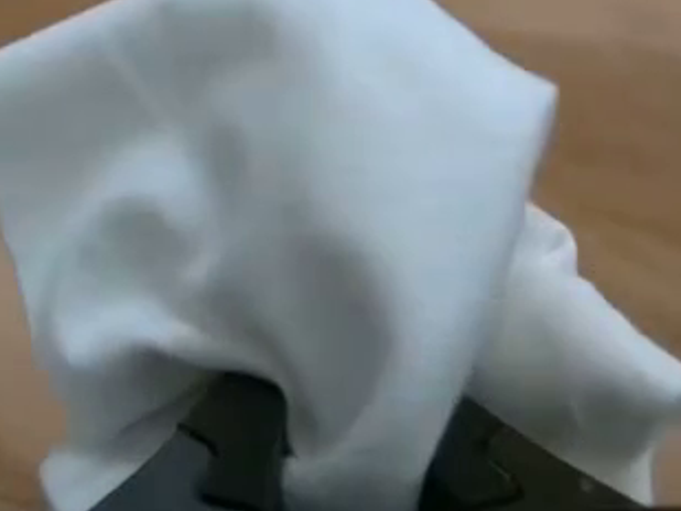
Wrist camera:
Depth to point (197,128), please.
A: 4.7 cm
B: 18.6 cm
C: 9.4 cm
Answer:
C
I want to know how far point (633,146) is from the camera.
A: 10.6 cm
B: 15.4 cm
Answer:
B
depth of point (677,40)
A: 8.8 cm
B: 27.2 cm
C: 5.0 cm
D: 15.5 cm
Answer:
D
